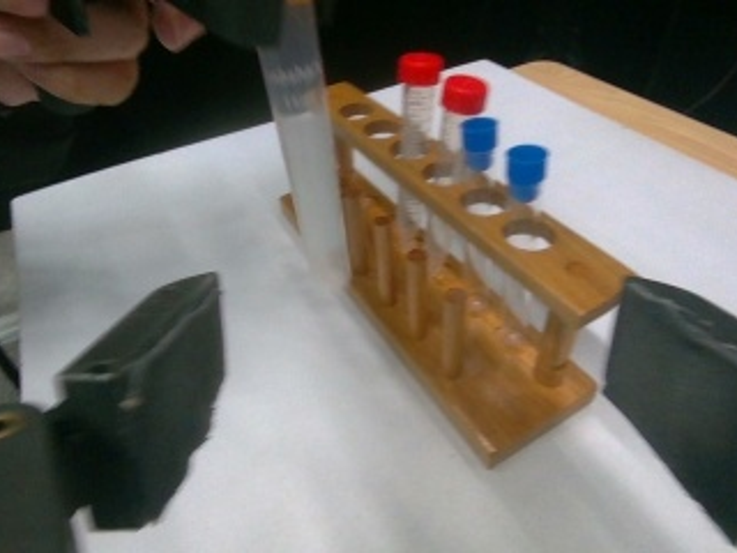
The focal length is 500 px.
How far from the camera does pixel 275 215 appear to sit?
385mm

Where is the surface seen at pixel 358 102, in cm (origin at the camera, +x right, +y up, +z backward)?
(-0.7, 11.2, -32.3)

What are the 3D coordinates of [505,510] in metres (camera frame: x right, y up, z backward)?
(0.059, -0.101, -0.216)

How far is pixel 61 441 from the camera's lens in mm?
68

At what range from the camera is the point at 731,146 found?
45.3 centimetres

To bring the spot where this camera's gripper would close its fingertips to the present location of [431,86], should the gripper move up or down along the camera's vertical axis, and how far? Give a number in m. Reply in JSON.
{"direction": "up", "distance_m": 0.100}

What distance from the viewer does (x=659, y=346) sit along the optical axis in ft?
0.248

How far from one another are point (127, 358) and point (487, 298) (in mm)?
226

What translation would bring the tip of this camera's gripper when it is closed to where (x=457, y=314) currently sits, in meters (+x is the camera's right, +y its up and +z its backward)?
(0.030, -0.010, -0.105)

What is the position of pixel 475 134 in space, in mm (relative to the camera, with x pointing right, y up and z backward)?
(46, 60, -214)

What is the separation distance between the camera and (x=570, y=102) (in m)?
0.491

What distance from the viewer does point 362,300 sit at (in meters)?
0.295

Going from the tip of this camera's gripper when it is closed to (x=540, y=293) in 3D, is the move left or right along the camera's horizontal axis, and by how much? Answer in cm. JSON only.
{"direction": "right", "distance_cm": 6.0}

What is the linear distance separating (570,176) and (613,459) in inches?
9.43

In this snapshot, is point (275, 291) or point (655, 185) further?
point (655, 185)

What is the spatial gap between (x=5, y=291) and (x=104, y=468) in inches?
57.91

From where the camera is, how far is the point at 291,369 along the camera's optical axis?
278mm

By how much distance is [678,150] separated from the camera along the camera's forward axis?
451 mm

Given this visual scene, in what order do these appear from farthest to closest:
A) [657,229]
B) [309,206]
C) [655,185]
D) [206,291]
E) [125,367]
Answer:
[655,185]
[657,229]
[309,206]
[206,291]
[125,367]

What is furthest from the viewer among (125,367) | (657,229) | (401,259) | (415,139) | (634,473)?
(657,229)

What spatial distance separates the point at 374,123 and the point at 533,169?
0.443 ft

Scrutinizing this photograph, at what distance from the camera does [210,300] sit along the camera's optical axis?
0.092 m

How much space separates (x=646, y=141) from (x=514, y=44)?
121.3cm

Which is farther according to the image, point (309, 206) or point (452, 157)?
point (452, 157)

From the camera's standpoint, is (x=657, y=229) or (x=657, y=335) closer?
(x=657, y=335)

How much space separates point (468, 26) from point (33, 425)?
59.54 inches

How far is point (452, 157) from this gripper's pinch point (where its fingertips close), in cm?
14.9
